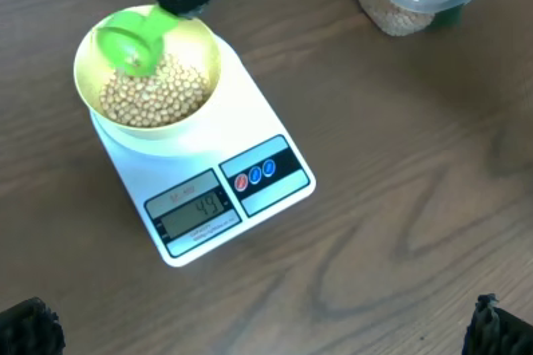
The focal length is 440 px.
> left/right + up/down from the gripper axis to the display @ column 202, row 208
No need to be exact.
left by 5 centimeters / down by 12 centimeters
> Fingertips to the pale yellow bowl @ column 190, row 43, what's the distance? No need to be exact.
33 centimeters
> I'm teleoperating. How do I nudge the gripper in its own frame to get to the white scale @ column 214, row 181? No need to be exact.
left by 5 centimeters / down by 10 centimeters / forward by 27 centimeters
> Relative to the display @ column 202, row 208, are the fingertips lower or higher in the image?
lower
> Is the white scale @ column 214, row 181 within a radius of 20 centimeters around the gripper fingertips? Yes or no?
no
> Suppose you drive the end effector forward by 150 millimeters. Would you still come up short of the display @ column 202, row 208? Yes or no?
yes
